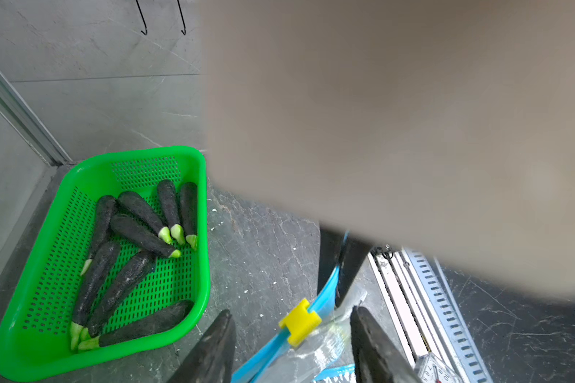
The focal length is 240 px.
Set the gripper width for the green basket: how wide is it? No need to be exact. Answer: 27 cm
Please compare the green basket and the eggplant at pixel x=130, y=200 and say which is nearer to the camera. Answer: The green basket
